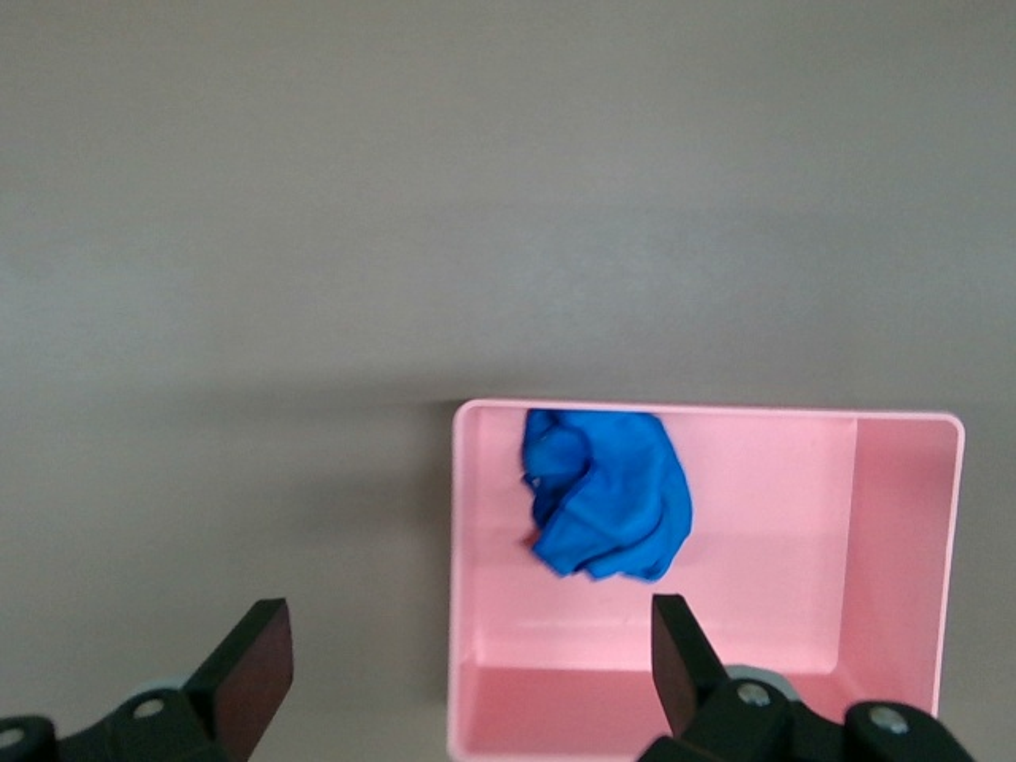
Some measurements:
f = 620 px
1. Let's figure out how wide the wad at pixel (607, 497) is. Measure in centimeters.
12.0cm
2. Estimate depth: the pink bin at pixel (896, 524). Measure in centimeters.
44.3cm
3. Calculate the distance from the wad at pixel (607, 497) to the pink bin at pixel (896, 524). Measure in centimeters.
21.2cm
